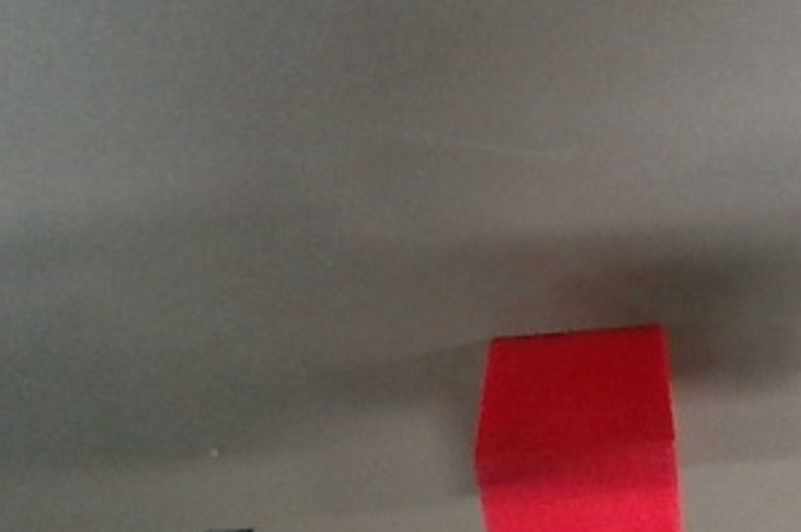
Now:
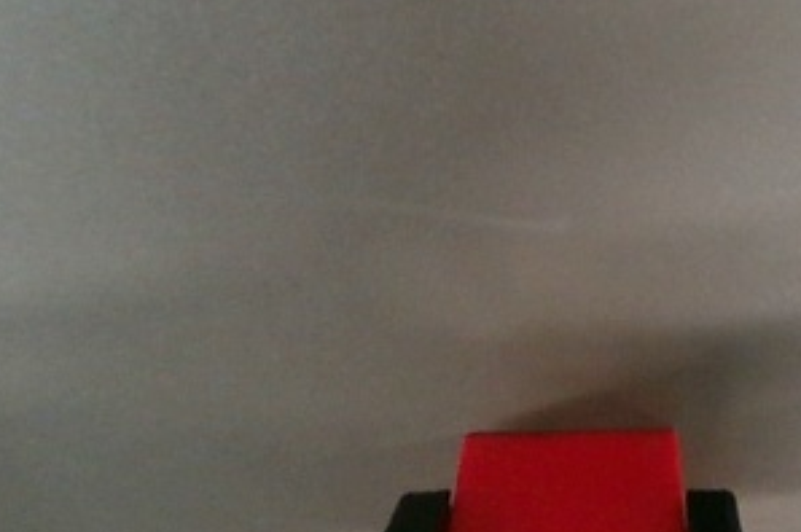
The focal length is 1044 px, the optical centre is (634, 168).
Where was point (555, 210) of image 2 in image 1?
[562, 141]
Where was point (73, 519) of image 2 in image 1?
[154, 404]
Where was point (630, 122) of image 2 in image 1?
[624, 69]
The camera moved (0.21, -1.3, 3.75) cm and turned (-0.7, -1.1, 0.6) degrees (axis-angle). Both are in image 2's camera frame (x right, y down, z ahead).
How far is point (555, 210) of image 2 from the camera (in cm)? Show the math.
Match in image 1: (562, 141)
Lens distortion: small
With the camera's turn undone = (562, 141) rotated by (0.7, 1.1, -0.6) degrees = (582, 129)
Shift in y = 129 − 210 = -81 px
Pixels from centre = 129 − 168 = -39 px
Depth = (focal length × move down − pixels from centre × move ahead) ÷ shift = (1044 × (-1.3) − (-39) × 3.75) ÷ (-81) = (-1357.2 − (-146.25)) ÷ (-81) = -1210.95 ÷ (-81) = 15.0 cm
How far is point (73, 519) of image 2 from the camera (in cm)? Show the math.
Match in image 1: (154, 404)
Lens distortion: small
With the camera's turn undone = (154, 404) rotated by (0.7, 1.1, -0.6) degrees = (182, 394)
Shift in y = 394 − 519 = -125 px
Pixels from centre = 394 − 168 = 226 px
Depth = (focal length × move down − pixels from centre × move ahead) ÷ shift = (1044 × (-1.3) − 226 × 3.75) ÷ (-125) = (-1357.2 − 847.5) ÷ (-125) = -2204.7 ÷ (-125) = 17.6 cm
